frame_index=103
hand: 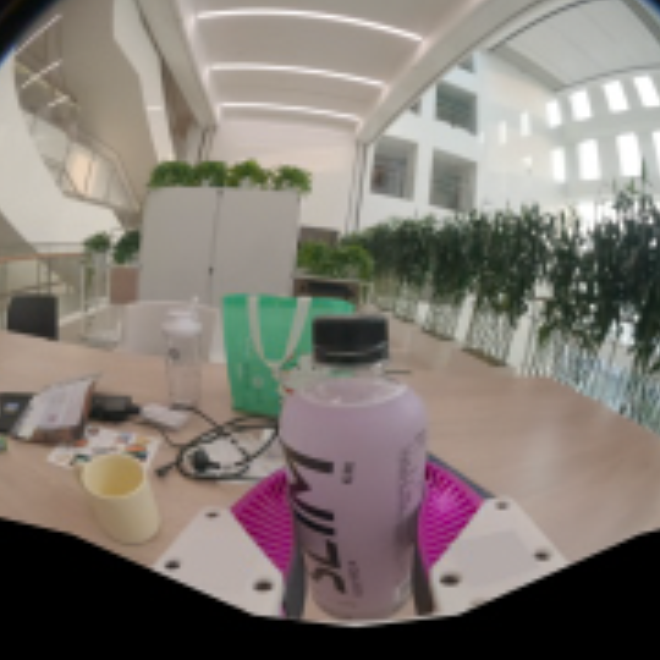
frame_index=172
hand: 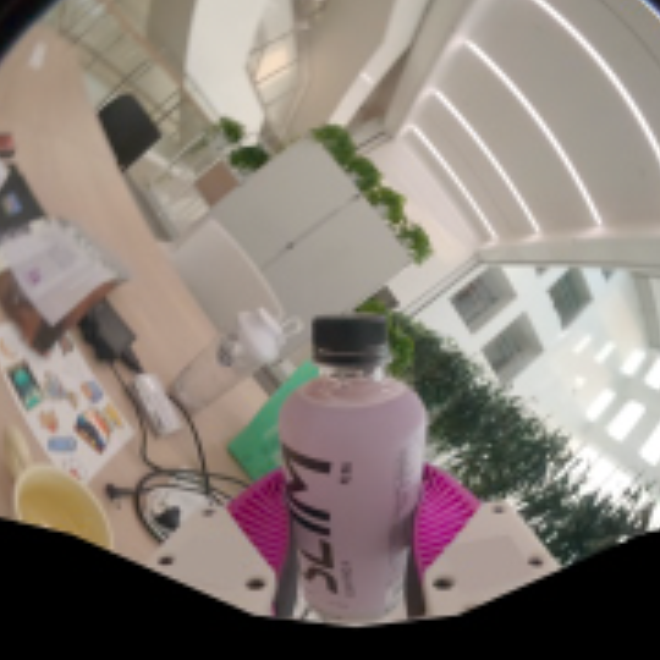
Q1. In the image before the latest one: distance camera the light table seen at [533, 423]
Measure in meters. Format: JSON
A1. {"result_m": 0.74}

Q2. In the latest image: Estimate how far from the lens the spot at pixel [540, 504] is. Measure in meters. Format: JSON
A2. {"result_m": 1.92}

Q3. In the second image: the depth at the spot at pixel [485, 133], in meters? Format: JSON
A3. {"result_m": 5.07}

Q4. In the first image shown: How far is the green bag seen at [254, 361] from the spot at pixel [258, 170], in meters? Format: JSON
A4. {"result_m": 2.78}

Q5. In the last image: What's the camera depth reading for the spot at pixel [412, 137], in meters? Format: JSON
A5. {"result_m": 7.40}

